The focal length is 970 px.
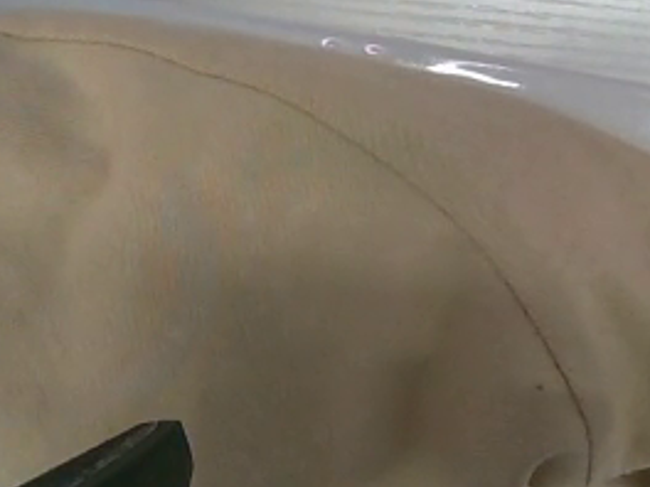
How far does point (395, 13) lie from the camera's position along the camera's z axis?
29.8 centimetres

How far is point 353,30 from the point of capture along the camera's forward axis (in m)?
0.299

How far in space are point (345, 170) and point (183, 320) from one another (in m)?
0.040

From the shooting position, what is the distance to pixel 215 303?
180mm

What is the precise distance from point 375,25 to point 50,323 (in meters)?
0.153

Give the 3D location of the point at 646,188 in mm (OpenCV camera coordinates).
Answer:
(59, -10, 173)

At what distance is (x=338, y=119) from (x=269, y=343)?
0.042m

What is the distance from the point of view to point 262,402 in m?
0.181

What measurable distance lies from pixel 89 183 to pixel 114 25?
3.1 centimetres

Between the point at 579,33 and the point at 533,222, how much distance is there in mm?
135

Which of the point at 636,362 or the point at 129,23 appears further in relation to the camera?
the point at 129,23

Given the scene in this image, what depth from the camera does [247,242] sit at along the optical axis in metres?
0.177

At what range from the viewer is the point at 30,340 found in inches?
7.48

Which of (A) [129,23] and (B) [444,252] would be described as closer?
(B) [444,252]

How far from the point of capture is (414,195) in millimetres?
172

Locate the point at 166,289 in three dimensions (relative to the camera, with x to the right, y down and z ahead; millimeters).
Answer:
(-28, 9, 181)

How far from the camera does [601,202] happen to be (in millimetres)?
171

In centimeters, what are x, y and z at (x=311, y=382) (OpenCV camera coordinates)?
(-0.2, 2.6, 17.9)

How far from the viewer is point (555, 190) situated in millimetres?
171
